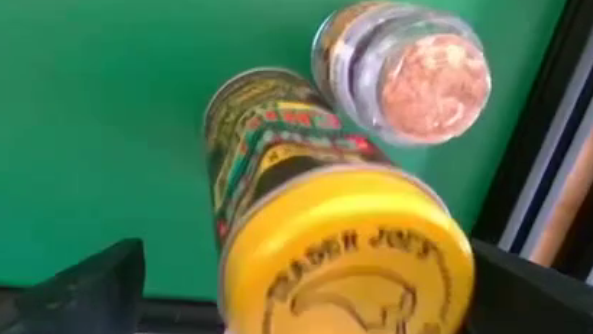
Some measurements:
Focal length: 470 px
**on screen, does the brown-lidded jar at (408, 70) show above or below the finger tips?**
In the photo, the brown-lidded jar at (408, 70) is above the finger tips.

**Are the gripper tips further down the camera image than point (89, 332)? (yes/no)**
No.

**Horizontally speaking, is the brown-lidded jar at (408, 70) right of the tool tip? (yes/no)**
Yes.

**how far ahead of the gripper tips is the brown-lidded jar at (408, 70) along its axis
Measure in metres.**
0.033 m or so.

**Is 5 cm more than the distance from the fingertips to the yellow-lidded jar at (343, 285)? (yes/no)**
Yes.

